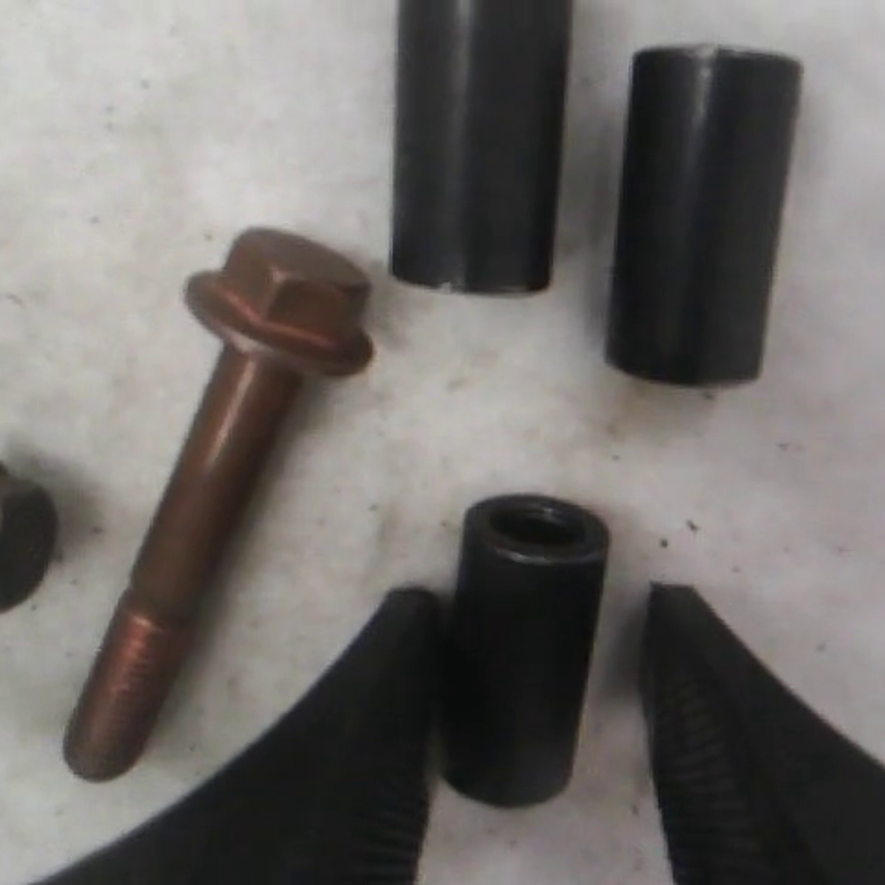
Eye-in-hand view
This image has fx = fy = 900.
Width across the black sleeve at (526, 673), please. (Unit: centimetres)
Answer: 1.7 cm.
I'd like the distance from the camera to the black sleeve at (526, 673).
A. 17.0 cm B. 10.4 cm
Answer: B.
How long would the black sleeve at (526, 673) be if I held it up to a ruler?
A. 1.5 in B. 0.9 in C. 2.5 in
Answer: A.
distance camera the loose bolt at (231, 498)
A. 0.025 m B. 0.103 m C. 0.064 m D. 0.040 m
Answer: B.
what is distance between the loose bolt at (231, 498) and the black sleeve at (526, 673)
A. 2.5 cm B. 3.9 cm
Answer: B.
